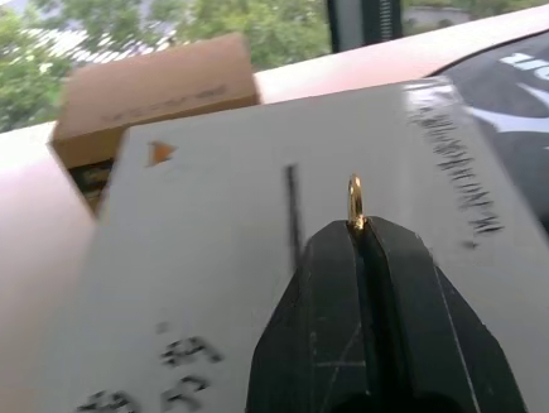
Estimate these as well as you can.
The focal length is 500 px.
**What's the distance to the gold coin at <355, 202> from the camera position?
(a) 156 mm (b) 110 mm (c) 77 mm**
(b)

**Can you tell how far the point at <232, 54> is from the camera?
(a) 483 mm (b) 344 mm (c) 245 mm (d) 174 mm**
(b)

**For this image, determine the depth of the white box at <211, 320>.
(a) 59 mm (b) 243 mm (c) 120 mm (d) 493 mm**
(c)

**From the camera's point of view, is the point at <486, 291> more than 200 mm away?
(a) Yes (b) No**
(b)

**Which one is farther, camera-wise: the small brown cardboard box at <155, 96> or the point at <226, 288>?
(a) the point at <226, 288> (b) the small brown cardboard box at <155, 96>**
(b)

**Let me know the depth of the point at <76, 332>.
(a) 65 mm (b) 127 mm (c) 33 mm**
(b)

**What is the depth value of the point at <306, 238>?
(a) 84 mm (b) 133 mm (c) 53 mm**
(b)

